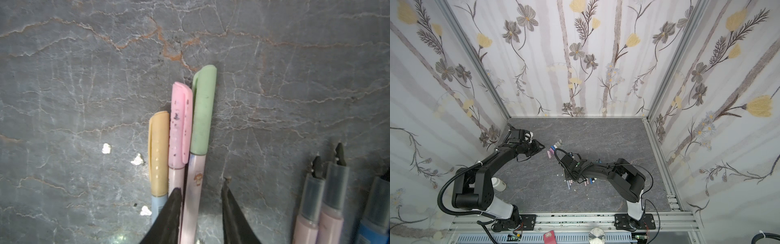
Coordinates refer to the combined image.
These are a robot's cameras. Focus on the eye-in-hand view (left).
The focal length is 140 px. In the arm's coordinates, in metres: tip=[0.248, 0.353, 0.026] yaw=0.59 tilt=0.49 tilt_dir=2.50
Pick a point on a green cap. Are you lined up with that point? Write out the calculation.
Green cap: pixel (203, 110)
Spot straight below the gripper: (199, 192)
Offset right in the image ≈ 0.003 m
Offset up in the image ≈ 0.055 m
Image right, in the arm's axes = (cos(yaw), sin(yaw)) = (cos(0.59), sin(0.59)) = (0.831, 0.556)
Image up, in the arm's axes = (-sin(yaw), cos(yaw)) = (-0.556, 0.831)
Move = offset right × image right + offset up × image up = 0.003 × (0.831, 0.556) + 0.055 × (-0.556, 0.831) = (-0.028, 0.047) m
Target = tip + move = (0.248, 0.353) + (-0.028, 0.047) = (0.220, 0.400) m
Distance to move = √((-0.028)² + 0.047²) = 0.055 m
Lined up (within 0.02 m)? 0.055 ≥ 0.02, so no
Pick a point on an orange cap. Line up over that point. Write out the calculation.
Orange cap: pixel (158, 152)
Spot straight below the gripper: (199, 192)
Offset right in the image ≈ -0.029 m
Offset up in the image ≈ 0.027 m
Image right, in the arm's axes = (cos(yaw), sin(yaw)) = (cos(0.59), sin(0.59)) = (0.831, 0.556)
Image up, in the arm's axes = (-sin(yaw), cos(yaw)) = (-0.556, 0.831)
Move = offset right × image right + offset up × image up = -0.029 × (0.831, 0.556) + 0.027 × (-0.556, 0.831) = (-0.039, 0.006) m
Target = tip + move = (0.248, 0.353) + (-0.039, 0.006) = (0.209, 0.359) m
Distance to move = √((-0.039)² + 0.006²) = 0.039 m
Lined up to begin with (within 0.02 m)? 0.039 ≥ 0.02, so no
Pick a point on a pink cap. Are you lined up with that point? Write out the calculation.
Pink cap: pixel (180, 124)
Spot straight below the gripper: (199, 192)
Offset right in the image ≈ -0.013 m
Offset up in the image ≈ 0.046 m
Image right, in the arm's axes = (cos(yaw), sin(yaw)) = (cos(0.59), sin(0.59)) = (0.831, 0.556)
Image up, in the arm's axes = (-sin(yaw), cos(yaw)) = (-0.556, 0.831)
Move = offset right × image right + offset up × image up = -0.013 × (0.831, 0.556) + 0.046 × (-0.556, 0.831) = (-0.036, 0.031) m
Target = tip + move = (0.248, 0.353) + (-0.036, 0.031) = (0.212, 0.384) m
Distance to move = √((-0.036)² + 0.031²) = 0.048 m
Lined up (within 0.02 m)? 0.048 ≥ 0.02, so no
